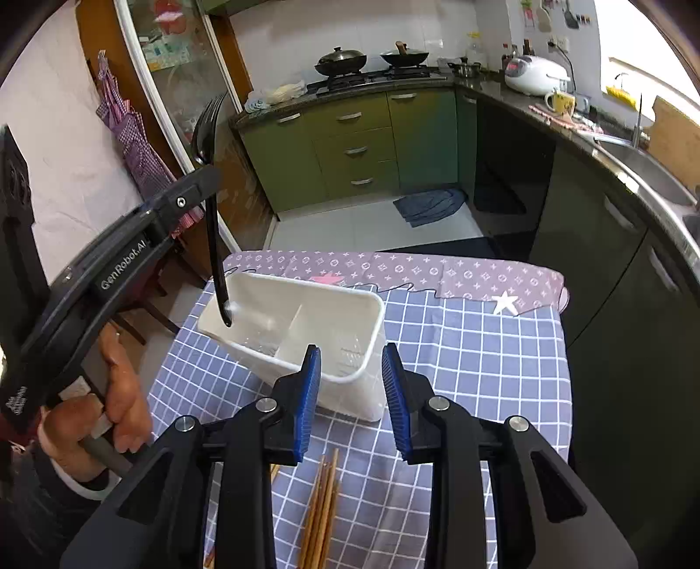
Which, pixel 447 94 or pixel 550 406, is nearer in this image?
pixel 550 406

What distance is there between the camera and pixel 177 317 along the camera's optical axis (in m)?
1.494

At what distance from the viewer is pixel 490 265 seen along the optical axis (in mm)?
363

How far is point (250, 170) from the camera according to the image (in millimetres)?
1510

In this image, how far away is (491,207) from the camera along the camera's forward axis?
118.9 centimetres

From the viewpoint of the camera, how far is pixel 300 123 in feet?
4.263

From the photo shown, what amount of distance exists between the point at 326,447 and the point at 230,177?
55.36 inches

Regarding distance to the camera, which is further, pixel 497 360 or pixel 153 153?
pixel 153 153

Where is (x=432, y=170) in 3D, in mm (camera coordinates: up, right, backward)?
(762, 545, -1558)

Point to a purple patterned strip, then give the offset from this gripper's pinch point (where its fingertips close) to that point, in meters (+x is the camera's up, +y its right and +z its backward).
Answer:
[394,269], offset (0.065, 0.068, -0.268)

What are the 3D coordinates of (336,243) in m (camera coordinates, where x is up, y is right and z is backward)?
(0.270, -0.068, -1.588)

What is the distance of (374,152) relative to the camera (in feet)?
4.807

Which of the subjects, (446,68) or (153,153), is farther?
(446,68)

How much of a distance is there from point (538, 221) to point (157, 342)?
6.911 feet

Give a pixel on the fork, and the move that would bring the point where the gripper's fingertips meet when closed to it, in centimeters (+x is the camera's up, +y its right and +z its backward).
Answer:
(213, 228), offset (7.6, -8.8, -2.7)

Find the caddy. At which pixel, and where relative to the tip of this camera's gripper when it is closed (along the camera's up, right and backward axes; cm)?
(350,315), offset (1.7, 0.1, -6.7)

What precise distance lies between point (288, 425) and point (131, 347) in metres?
2.061

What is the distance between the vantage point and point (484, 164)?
1117 millimetres

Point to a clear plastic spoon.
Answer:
[263, 339]

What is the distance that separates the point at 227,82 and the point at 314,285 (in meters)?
1.782

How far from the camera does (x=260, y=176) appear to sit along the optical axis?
5.118 feet

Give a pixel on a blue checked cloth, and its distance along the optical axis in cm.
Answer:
[481,372], 27.2 cm
